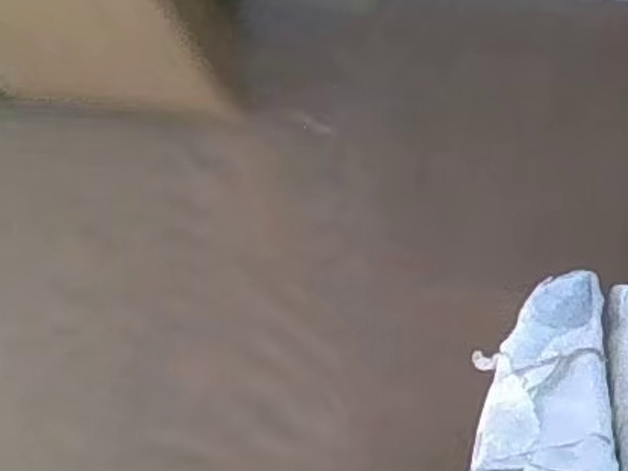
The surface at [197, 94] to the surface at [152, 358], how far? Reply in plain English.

~17.6 cm

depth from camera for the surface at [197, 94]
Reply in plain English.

Its depth is about 67.2 cm.

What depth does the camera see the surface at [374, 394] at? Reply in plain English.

It's about 67.4 cm away.

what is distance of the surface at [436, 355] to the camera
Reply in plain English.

67.6 cm from the camera.

